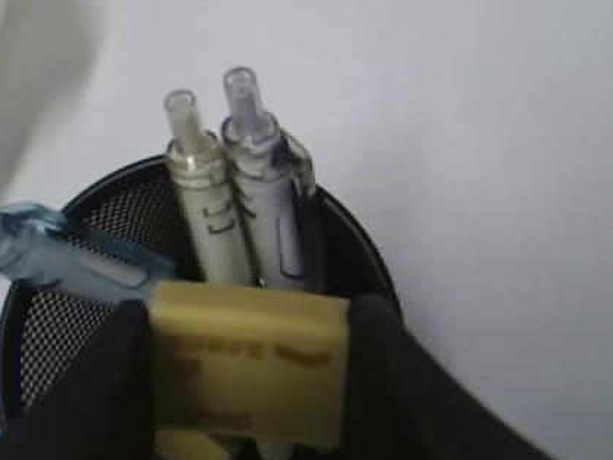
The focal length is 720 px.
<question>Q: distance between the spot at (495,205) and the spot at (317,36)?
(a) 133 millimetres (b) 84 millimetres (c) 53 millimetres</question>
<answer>(b) 84 millimetres</answer>
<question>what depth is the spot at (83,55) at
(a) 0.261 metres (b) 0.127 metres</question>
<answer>(a) 0.261 metres</answer>
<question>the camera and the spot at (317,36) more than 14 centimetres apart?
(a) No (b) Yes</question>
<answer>(b) Yes</answer>
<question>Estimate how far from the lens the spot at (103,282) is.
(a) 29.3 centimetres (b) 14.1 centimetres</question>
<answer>(b) 14.1 centimetres</answer>
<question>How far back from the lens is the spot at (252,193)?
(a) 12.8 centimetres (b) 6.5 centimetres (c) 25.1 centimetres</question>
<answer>(a) 12.8 centimetres</answer>
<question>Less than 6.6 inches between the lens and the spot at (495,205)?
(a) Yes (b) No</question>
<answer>(b) No</answer>
